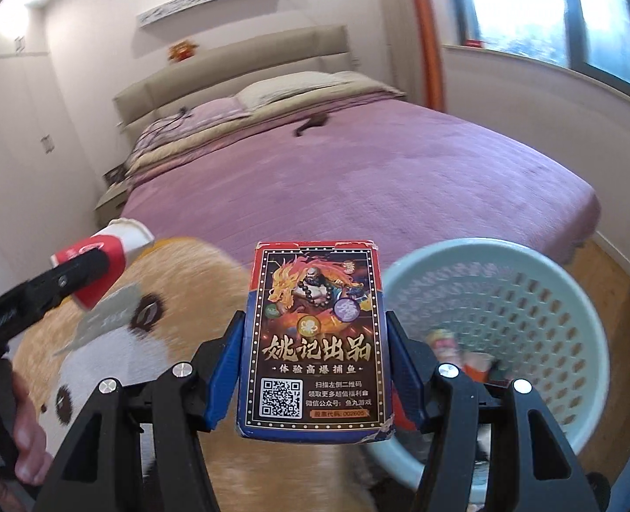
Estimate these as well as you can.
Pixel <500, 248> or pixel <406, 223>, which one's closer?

Pixel <500, 248>

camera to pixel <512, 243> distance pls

Approximately 9.8 inches

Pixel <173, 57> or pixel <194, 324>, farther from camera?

Pixel <173, 57>

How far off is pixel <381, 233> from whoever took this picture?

Approximately 22.7 inches

